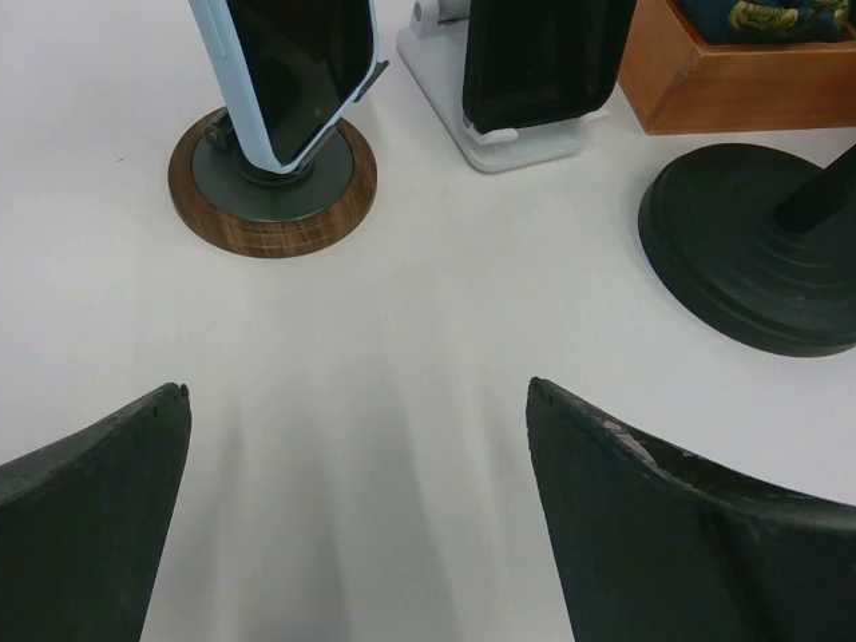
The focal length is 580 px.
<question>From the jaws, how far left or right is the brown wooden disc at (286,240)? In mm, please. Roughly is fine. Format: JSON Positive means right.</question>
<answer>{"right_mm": -30}</answer>
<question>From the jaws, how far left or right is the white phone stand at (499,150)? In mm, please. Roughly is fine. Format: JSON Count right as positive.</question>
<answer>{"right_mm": 68}</answer>
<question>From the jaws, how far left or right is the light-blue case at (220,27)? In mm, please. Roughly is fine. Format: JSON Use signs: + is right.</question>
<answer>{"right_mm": -36}</answer>
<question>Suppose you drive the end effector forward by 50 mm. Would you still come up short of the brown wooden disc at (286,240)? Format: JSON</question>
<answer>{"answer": true}</answer>
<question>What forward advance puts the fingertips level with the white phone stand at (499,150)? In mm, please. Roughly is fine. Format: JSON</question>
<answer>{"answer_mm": 159}</answer>
